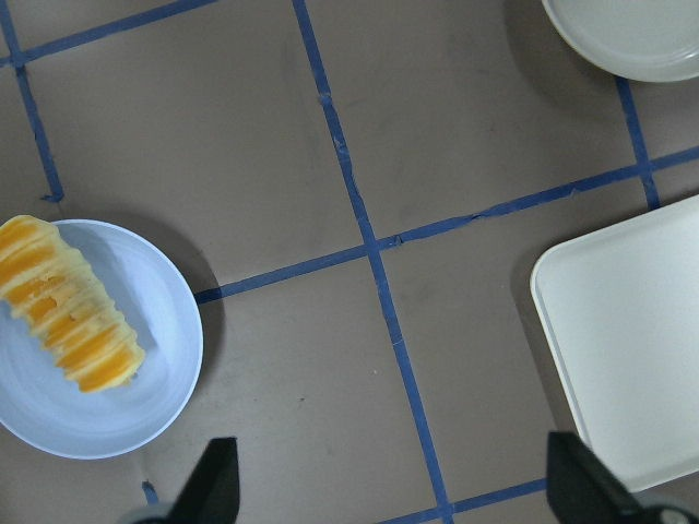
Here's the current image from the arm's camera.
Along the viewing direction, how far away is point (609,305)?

0.425 m

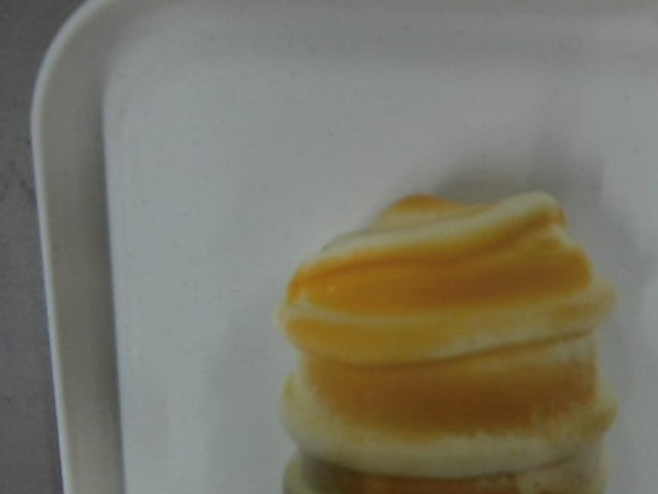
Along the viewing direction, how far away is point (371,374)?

0.113 m

